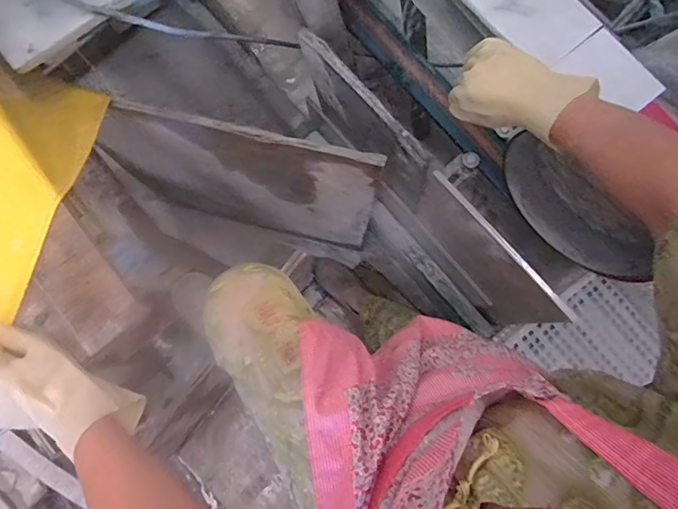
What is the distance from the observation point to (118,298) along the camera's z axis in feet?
1.519

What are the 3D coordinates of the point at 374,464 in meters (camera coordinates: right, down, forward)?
(0.034, 0.200, 0.428)

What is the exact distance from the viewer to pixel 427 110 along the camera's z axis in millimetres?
837

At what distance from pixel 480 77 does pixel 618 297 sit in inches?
17.46

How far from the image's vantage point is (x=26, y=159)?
496 mm

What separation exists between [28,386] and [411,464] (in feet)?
1.157

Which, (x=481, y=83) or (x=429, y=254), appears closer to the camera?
(x=481, y=83)

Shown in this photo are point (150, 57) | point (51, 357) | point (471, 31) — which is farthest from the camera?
point (150, 57)

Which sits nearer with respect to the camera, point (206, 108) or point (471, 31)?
point (471, 31)

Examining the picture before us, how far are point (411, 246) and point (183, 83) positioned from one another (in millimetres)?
878

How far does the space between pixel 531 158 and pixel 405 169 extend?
0.712 feet

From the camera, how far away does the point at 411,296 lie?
125.6 centimetres

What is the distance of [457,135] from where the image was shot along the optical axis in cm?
83.1

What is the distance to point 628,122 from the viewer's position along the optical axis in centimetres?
39.1

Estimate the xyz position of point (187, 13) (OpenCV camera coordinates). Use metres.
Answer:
(-0.398, -0.635, 1.186)

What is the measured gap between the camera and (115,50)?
4.380ft

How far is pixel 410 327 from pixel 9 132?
58.0 centimetres

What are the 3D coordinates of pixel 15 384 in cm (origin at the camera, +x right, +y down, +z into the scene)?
(-28.7, 11.5, 39.9)

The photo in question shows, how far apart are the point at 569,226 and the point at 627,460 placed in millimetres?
621

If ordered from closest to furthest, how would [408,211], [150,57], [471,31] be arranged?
[471,31] → [408,211] → [150,57]

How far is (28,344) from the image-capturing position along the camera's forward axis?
16.60 inches

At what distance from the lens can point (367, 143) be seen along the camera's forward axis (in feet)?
2.972
